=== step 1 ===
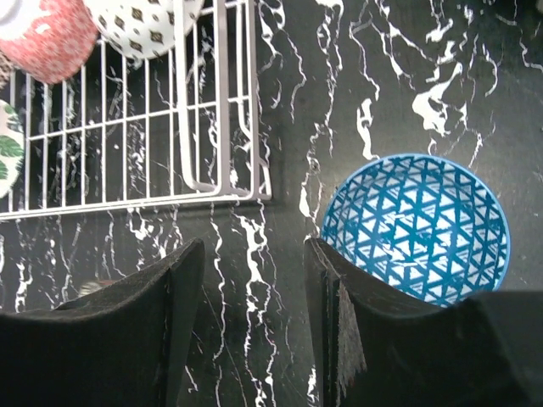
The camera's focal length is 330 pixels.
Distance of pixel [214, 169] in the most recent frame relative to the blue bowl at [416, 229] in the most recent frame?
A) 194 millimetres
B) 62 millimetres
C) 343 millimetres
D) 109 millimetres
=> A)
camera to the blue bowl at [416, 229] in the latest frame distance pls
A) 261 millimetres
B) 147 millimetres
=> A)
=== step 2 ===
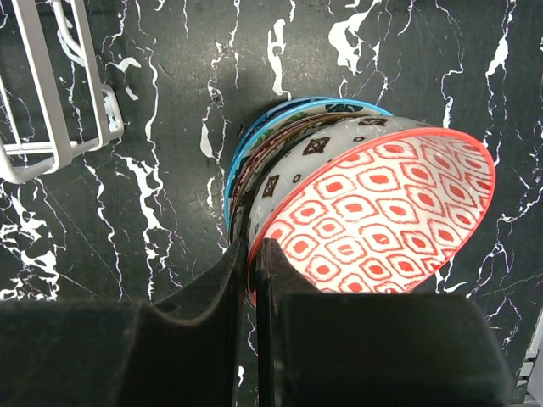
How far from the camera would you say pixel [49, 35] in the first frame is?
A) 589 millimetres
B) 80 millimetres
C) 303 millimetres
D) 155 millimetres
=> C)
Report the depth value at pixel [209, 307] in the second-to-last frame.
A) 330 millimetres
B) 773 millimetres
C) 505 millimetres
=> A)
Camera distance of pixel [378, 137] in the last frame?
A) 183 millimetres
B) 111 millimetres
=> B)
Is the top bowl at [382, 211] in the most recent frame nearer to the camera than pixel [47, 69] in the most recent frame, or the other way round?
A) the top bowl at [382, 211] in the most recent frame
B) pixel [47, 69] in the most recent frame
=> B)
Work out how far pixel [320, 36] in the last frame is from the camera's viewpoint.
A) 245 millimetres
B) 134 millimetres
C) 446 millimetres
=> A)
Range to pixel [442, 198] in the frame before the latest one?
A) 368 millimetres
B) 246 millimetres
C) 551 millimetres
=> B)
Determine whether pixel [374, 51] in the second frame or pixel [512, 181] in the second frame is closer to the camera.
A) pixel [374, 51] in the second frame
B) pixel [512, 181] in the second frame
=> A)
